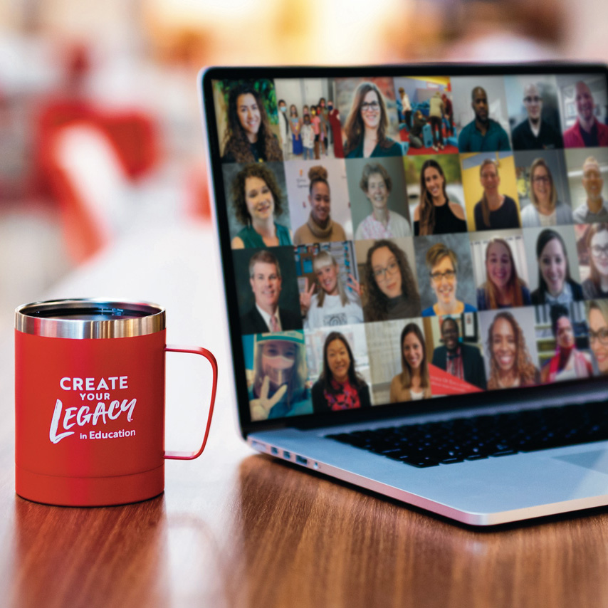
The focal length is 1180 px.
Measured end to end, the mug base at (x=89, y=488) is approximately 7.8 centimetres.
